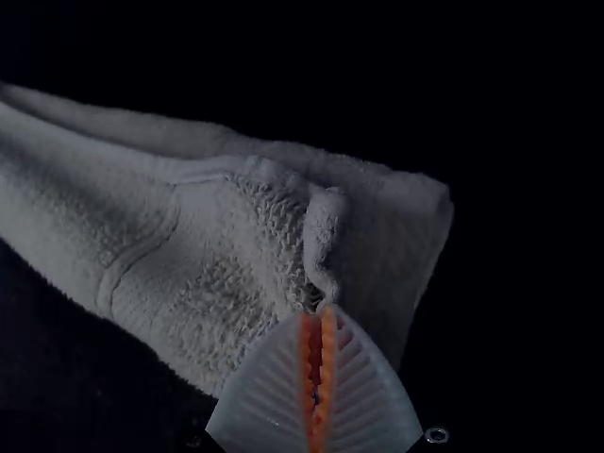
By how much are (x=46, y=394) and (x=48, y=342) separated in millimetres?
31

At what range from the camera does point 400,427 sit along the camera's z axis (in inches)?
3.79

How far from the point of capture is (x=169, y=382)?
21.7cm

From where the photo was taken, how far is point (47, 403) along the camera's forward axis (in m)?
0.245

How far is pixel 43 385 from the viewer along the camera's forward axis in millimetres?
249

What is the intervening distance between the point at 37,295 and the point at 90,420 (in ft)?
0.271

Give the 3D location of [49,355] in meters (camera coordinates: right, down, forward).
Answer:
(-0.145, 0.067, 0.251)

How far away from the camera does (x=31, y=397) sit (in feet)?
0.824

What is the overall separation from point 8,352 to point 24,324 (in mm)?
26

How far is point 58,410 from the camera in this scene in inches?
9.47

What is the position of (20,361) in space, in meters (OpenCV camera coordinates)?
(-0.175, 0.076, 0.260)

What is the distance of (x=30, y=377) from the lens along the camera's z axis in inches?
10.02

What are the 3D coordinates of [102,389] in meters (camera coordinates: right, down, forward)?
(-0.103, 0.076, 0.232)

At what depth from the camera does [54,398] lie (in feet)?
0.799

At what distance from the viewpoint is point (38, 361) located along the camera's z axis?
254 mm

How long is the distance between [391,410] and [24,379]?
25.0 cm

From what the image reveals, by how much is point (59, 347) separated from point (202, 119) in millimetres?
145
